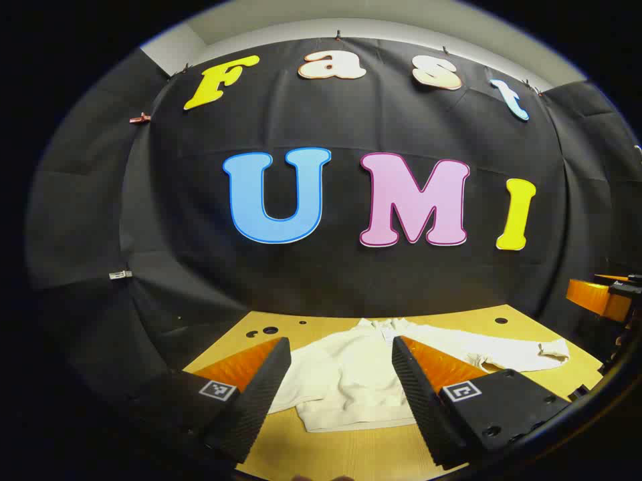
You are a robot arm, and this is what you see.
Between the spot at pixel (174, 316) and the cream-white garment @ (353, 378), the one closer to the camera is the cream-white garment @ (353, 378).
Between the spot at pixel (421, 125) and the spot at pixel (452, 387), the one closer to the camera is the spot at pixel (452, 387).
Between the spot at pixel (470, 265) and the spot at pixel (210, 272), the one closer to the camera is the spot at pixel (470, 265).
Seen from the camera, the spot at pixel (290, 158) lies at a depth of 59.0 centimeters.
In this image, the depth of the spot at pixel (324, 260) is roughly 66.1 centimeters.
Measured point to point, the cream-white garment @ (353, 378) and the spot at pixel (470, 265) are 54.8 centimeters apart.
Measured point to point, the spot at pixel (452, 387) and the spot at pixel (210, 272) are 80.7 centimeters apart.
